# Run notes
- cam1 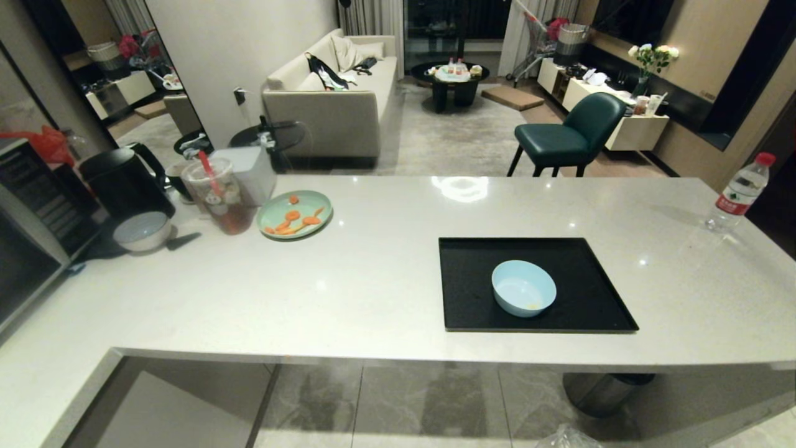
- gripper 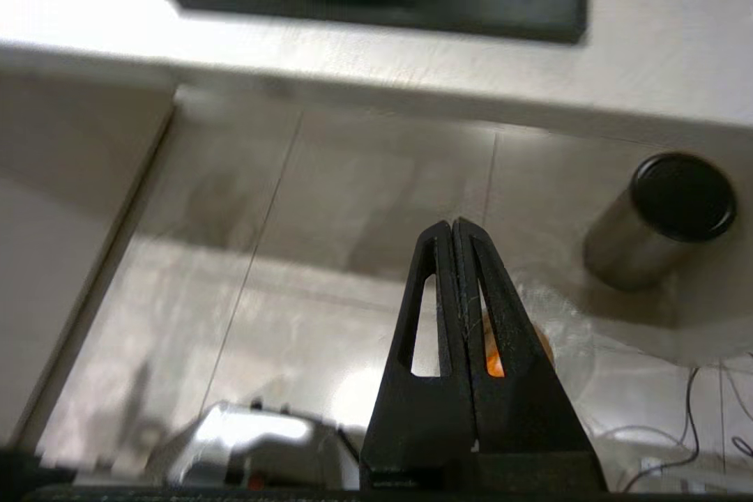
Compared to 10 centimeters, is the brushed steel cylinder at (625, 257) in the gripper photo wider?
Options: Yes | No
Yes
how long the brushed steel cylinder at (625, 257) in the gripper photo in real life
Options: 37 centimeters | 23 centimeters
37 centimeters
